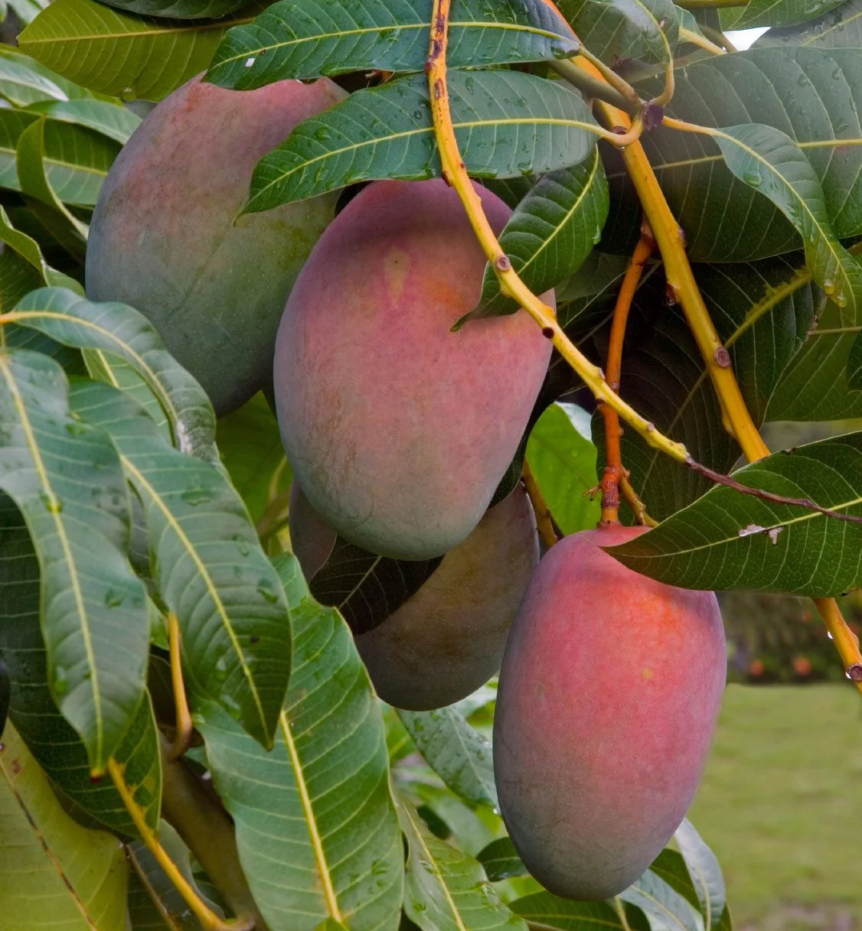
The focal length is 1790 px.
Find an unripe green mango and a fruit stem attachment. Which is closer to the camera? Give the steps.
Unripe green mango: at (403, 372), depth ≈ 59.7 cm
Fruit stem attachment: at (615, 373), depth ≈ 67.0 cm
Comparison: 59.7 < 67.0
Closer: unripe green mango
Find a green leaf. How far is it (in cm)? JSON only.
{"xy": [205, 566], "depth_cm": 51.1}
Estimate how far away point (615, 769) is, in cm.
62.6
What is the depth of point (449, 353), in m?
0.602
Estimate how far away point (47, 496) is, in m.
0.495
